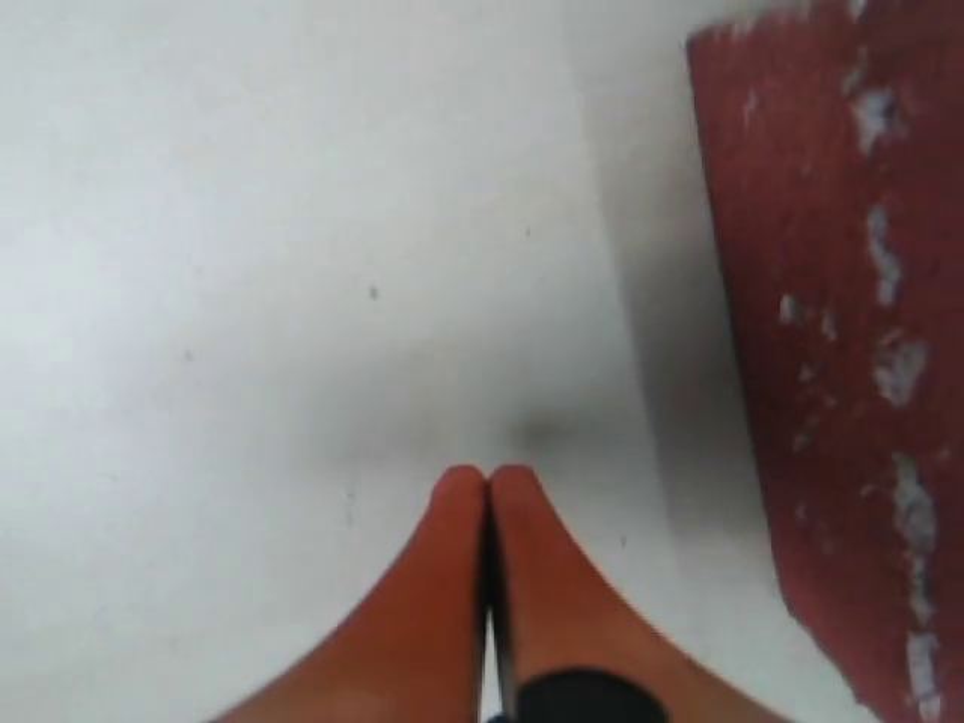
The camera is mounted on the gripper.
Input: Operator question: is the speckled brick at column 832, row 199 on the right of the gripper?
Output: yes
